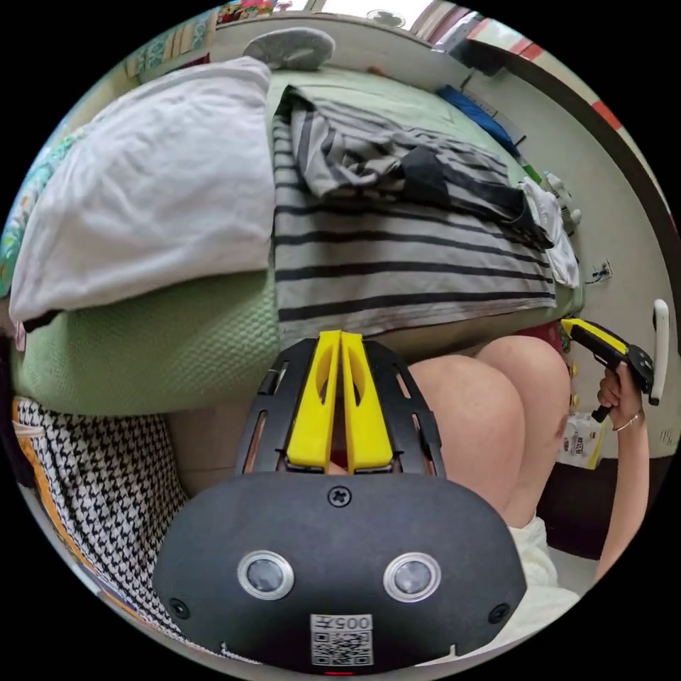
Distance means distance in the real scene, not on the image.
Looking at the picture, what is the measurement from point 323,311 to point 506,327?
0.298 m

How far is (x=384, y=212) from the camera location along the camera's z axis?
0.597 ft

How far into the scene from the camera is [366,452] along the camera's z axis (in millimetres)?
64

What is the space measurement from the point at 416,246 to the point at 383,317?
0.283 feet

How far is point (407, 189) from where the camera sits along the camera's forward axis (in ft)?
0.582

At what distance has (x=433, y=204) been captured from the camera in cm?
19.8

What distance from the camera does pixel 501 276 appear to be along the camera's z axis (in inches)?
8.55

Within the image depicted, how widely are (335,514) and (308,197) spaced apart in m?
0.228

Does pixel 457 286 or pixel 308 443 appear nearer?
pixel 308 443

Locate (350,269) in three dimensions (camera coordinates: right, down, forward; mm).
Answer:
(6, -66, 170)

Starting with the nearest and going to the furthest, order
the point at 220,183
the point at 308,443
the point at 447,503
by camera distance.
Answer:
the point at 447,503 → the point at 308,443 → the point at 220,183

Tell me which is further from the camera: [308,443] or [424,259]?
[424,259]

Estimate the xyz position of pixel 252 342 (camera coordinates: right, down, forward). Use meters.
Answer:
(-0.077, -0.002, 0.159)

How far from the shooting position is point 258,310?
0.520 feet

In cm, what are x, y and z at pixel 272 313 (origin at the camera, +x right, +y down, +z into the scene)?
(-6.0, -2.6, 16.1)

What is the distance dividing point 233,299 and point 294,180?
5.37 inches

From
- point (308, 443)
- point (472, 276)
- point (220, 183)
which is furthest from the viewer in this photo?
point (472, 276)

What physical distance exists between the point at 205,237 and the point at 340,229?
0.118 meters

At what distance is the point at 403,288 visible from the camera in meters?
0.181

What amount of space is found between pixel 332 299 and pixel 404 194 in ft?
0.508

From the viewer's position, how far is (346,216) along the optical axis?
0.563 feet

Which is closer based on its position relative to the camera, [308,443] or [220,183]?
[308,443]

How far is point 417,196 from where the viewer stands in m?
0.186
